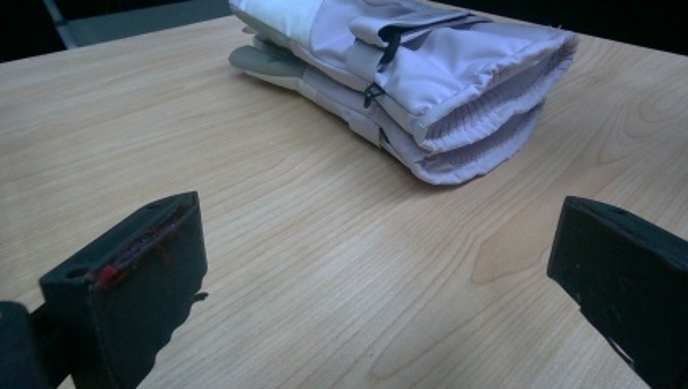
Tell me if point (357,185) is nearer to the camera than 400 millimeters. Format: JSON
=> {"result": true}
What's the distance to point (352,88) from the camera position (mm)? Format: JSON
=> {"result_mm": 213}
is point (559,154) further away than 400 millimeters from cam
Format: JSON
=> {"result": false}
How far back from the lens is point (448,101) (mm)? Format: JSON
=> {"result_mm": 156}
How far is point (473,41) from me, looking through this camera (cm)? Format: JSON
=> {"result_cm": 17}
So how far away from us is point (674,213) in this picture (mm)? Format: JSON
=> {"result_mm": 180}
